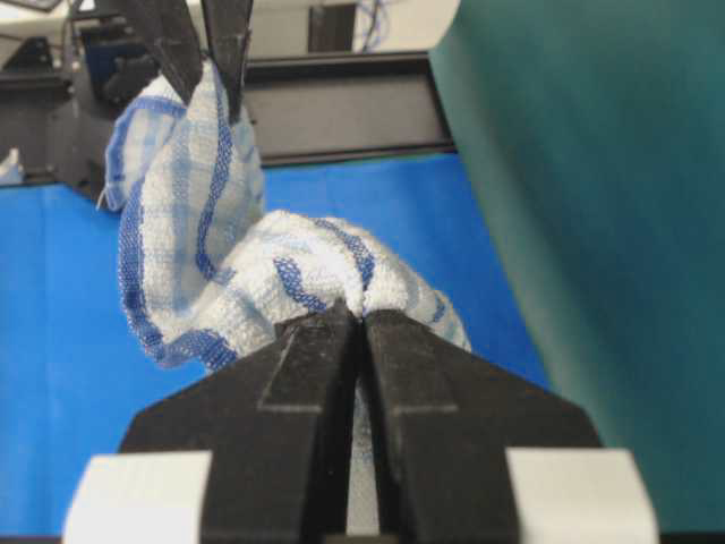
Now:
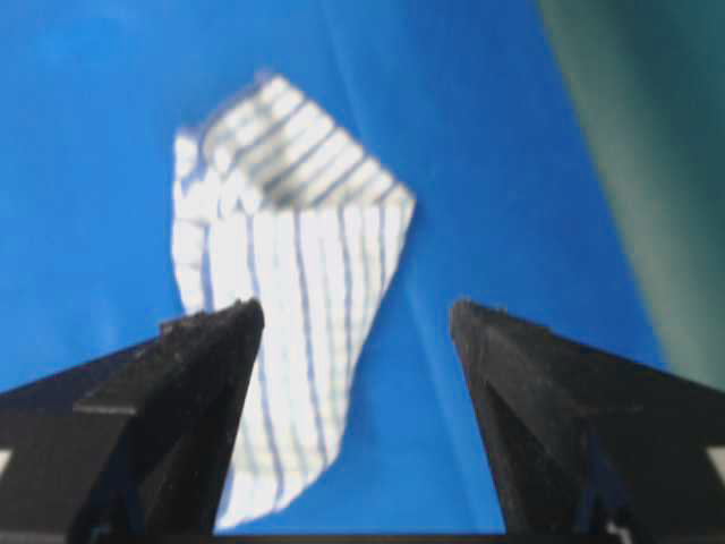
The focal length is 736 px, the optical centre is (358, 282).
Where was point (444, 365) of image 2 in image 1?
out of view
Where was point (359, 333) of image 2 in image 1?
out of view
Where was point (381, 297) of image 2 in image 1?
out of view
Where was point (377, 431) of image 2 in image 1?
out of view
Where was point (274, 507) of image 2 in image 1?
out of view
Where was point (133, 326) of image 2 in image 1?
out of view
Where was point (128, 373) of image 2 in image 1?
on the gripper
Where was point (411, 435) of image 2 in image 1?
out of view
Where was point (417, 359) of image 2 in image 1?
out of view
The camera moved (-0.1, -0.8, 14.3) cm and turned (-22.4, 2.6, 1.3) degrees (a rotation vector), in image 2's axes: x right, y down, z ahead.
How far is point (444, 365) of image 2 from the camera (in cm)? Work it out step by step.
Match in image 1: out of view, so can't triangulate
Depth ≈ 44.7 cm
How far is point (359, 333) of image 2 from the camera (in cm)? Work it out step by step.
Match in image 1: out of view, so can't triangulate
Depth ≈ 44.0 cm
